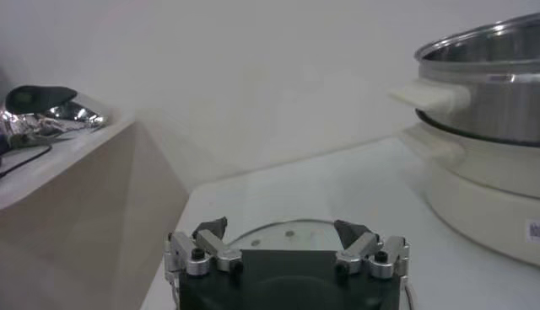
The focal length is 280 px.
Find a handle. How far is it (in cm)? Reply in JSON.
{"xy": [435, 97], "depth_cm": 27.5}
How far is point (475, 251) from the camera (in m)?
0.327
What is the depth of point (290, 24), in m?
0.545
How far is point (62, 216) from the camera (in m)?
0.719
